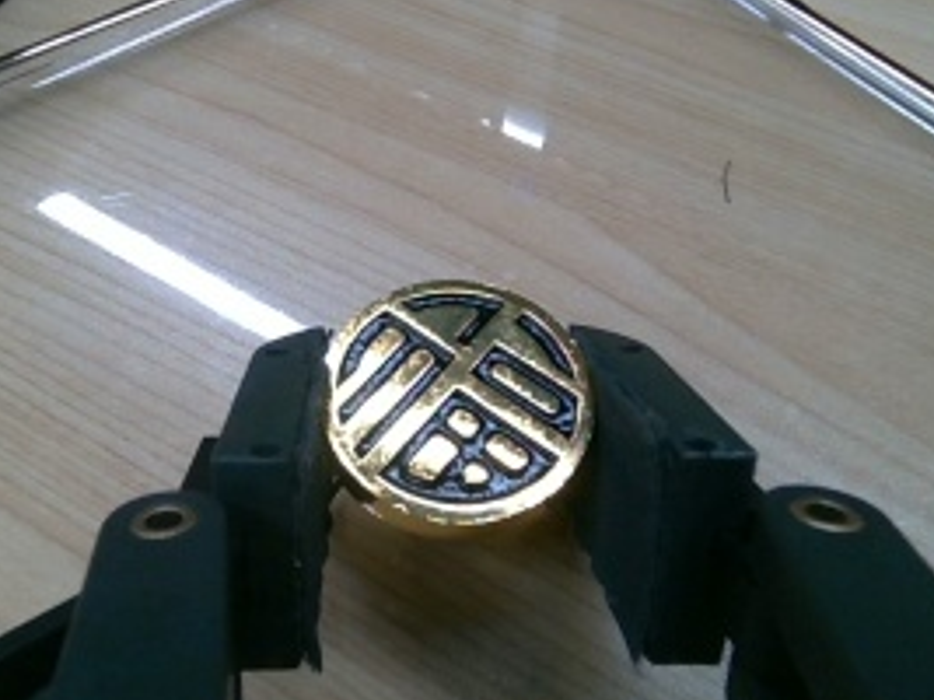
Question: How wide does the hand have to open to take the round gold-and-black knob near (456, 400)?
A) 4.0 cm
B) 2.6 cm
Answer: B

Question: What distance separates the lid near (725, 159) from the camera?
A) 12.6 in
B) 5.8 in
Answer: B

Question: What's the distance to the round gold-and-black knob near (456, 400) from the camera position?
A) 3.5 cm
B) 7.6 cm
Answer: B

